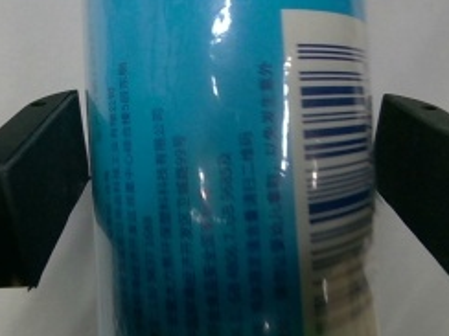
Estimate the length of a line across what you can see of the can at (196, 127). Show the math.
Physical size ≈ 5.1 cm
Opposite edges: (91, 129), (373, 124)
Apparent size = √((373 − 91)² + (129 − 124)²) = 282 px
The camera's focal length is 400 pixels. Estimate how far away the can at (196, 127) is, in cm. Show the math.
Depth = focal length × physical size ÷ apparent size = 400 × 5.1 ÷ 282 = 7.2 cm
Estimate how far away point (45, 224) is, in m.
0.078
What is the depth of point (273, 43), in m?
0.067
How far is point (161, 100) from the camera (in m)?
0.069
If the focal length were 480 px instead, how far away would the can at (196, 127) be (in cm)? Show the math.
Depth = focal length × physical size ÷ apparent size = 480 × 5.1 ÷ 282 = 8.7 cm
